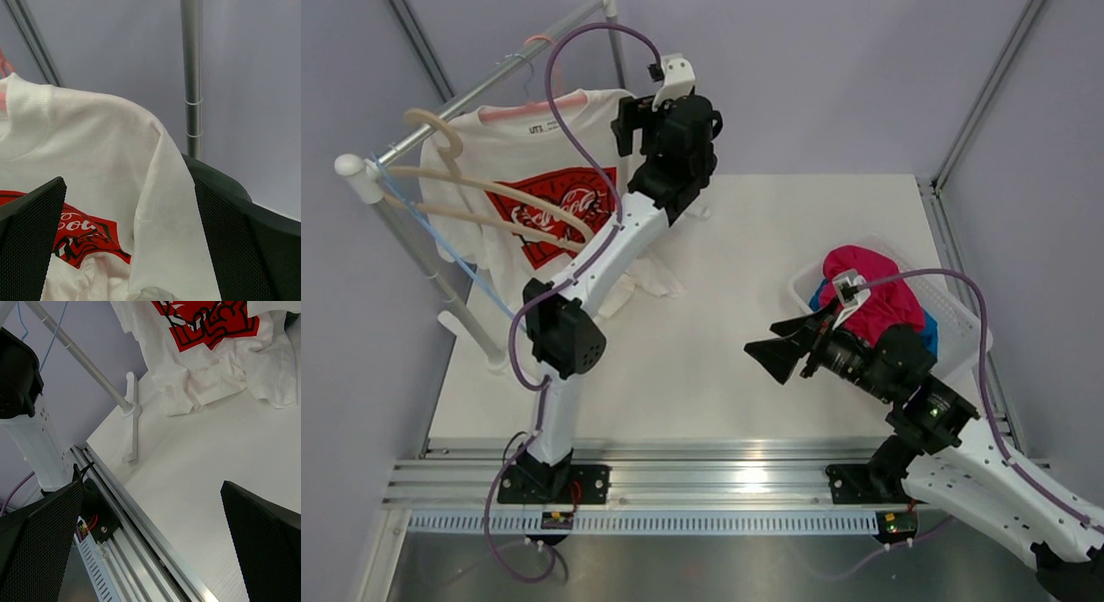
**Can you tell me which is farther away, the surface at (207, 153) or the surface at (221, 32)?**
the surface at (207, 153)

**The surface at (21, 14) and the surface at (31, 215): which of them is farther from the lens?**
the surface at (21, 14)

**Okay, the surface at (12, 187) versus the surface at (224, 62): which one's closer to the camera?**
the surface at (12, 187)

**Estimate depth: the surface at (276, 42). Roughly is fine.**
29 cm

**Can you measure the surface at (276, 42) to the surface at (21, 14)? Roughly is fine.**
46 cm

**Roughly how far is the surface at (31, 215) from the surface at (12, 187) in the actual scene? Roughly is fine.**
19 cm

